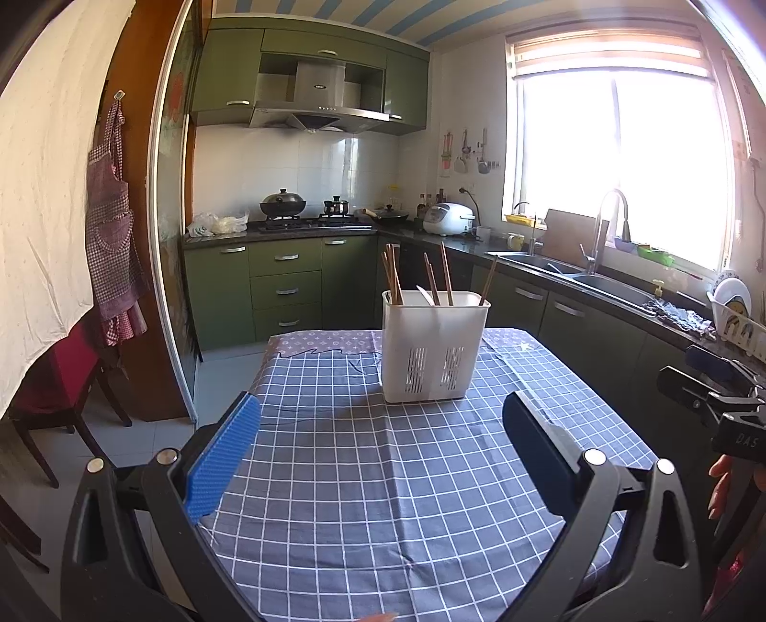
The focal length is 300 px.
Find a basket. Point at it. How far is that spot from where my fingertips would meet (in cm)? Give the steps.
Where the fingertips would meet: pixel (379, 390), depth ~ 13.1 cm
Basket: pixel (429, 344), depth ~ 39.3 cm
Ahead = object depth - fingertip depth = 39.3 - 13.1 = 26.2 cm
Right of the fingertips ~ 6.7 cm
Down from the fingertips ~ 0.6 cm
Total distance = sqrt(ahead**2 + right**2 + down**2) = sqrt(26.2**2 + 6.7**2 + 0.6**2) = 27.0 cm
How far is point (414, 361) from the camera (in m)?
0.402
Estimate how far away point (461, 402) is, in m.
0.433
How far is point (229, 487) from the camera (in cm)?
25.7
